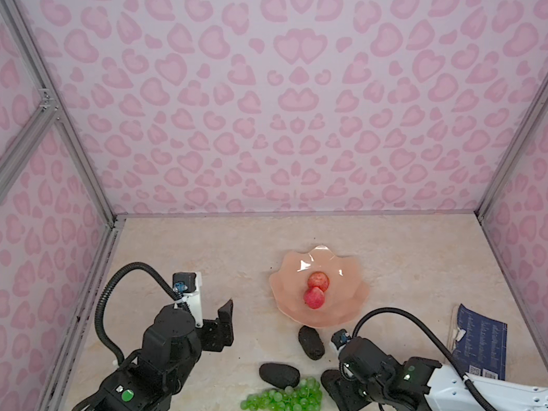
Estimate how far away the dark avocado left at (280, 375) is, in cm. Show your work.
Edge pixels: (259, 370), (300, 380)
True size ≈ 9.4 cm
Size in the image = √((300 - 259)² + (380 - 370)²) = 42 px
Focal length ≈ 390 px
Depth = focal length · true size / size in the image = 390 · 9.4 / 42 = 87.3 cm
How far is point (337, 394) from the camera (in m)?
0.77
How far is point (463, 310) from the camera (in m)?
0.98
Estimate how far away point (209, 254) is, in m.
1.15
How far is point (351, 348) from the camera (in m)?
0.68
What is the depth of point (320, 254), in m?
1.06
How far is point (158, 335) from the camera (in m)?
0.52
